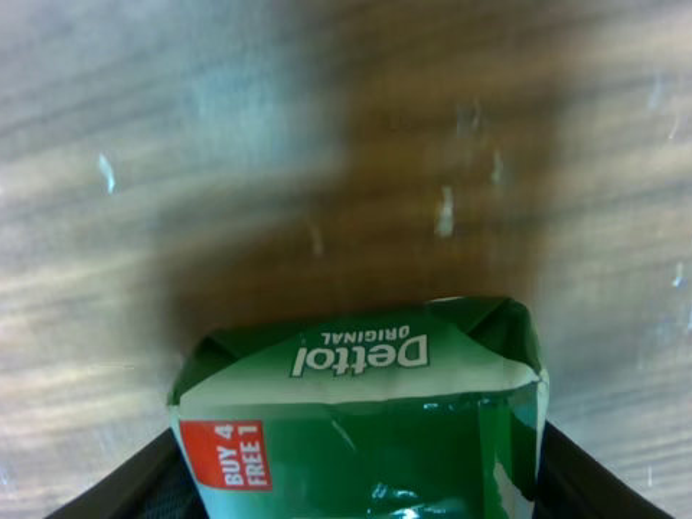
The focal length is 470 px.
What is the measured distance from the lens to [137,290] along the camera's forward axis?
83mm

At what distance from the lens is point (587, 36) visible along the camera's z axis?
0.205 feet

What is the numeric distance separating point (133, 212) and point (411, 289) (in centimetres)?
4.8

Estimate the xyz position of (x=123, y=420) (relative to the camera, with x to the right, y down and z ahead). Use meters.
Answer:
(-0.046, 0.033, 0.098)

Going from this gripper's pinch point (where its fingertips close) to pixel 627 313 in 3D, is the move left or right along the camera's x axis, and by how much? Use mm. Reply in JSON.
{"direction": "right", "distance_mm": 48}

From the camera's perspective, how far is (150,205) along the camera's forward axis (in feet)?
0.249

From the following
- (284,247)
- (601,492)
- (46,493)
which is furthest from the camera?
(46,493)

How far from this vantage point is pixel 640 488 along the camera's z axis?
0.103 m

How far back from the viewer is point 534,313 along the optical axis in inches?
3.27

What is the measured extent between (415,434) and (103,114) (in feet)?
0.210

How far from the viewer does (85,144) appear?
0.236ft

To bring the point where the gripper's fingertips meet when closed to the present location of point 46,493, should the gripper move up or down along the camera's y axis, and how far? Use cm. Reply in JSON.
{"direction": "down", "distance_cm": 2.0}

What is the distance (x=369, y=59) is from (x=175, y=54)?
0.027 m

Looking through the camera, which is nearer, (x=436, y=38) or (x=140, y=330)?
(x=436, y=38)

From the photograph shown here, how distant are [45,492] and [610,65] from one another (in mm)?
141

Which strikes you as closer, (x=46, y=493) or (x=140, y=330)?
(x=140, y=330)

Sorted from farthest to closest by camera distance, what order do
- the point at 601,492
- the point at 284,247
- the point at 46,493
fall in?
1. the point at 46,493
2. the point at 284,247
3. the point at 601,492

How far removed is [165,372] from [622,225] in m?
0.087

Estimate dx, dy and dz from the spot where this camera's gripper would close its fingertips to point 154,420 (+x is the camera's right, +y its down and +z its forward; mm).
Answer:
(-42, -1, 3)

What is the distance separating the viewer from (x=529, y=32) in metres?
0.063

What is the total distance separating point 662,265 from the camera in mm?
78

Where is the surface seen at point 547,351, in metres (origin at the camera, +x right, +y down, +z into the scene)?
(0.038, 0.017, 0.087)

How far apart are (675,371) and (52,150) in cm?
11.6

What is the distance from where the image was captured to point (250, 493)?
68mm

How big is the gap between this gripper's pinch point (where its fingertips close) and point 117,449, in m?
0.053

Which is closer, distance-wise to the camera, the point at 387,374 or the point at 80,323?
the point at 387,374

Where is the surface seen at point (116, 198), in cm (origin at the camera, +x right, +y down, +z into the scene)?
(-3.7, -1.0, 7.6)
